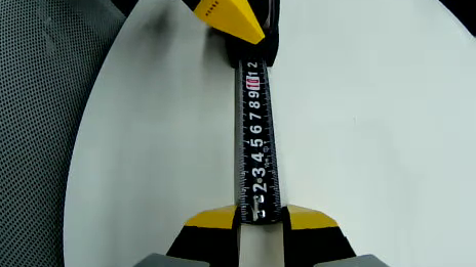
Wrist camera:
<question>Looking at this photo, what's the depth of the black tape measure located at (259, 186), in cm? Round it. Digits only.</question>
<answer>12</answer>
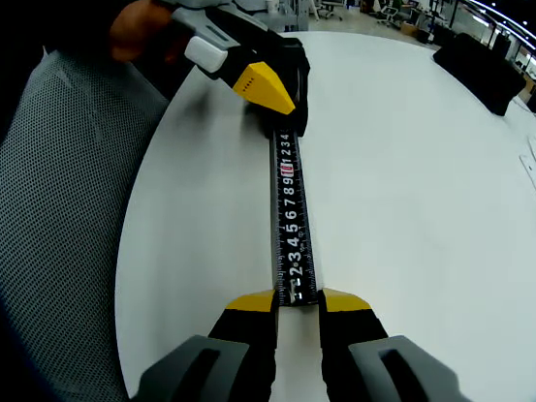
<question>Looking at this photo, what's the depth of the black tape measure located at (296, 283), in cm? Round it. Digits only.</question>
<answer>12</answer>
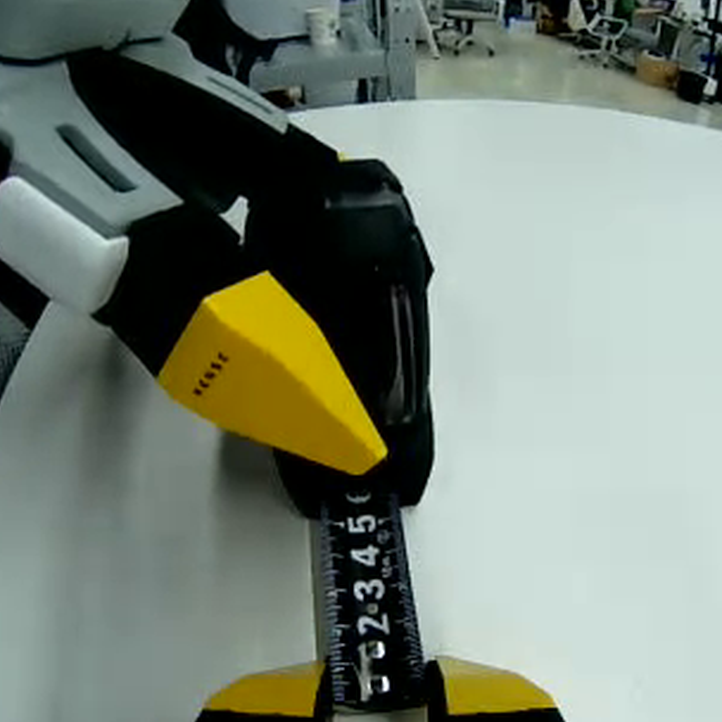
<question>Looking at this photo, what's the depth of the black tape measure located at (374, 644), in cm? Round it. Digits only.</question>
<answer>12</answer>
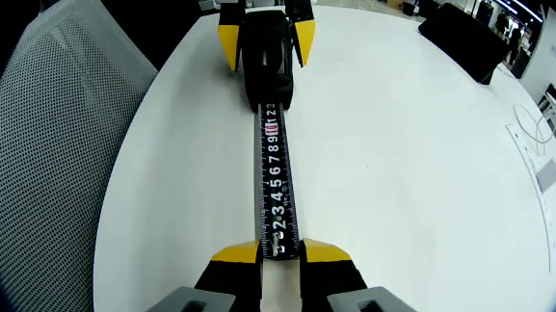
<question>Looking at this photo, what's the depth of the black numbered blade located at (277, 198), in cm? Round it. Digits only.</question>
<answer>14</answer>
